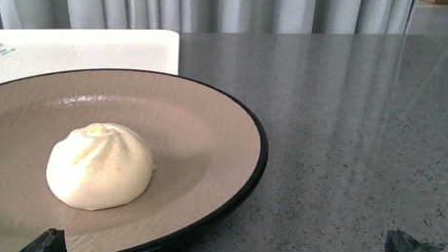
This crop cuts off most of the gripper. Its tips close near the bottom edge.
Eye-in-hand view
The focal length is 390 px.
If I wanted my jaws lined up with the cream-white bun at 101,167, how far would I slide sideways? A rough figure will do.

5cm left.

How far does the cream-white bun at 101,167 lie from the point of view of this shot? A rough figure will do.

Estimated at 21cm.

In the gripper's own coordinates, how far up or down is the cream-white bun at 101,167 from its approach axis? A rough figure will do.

It's 4cm down in the gripper's frame.

